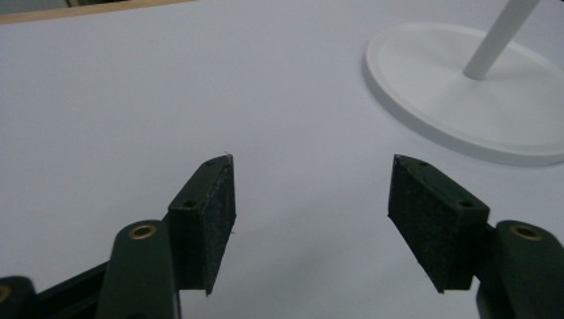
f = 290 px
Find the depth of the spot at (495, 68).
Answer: 29.0 cm
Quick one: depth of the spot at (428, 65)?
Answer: 28.4 cm
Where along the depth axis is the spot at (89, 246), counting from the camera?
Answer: 15.1 cm
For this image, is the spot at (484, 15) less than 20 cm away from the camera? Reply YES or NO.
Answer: NO
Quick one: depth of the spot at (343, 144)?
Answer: 21.3 cm
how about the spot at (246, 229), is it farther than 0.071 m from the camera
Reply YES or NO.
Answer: YES
